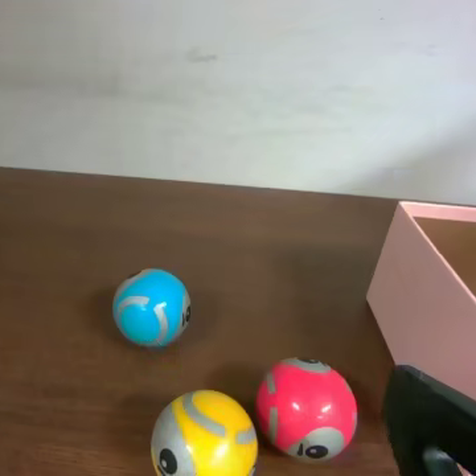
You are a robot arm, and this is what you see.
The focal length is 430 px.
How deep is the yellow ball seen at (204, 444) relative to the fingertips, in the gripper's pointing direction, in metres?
0.079 m.
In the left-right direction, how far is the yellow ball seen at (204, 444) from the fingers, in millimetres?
11 mm right.
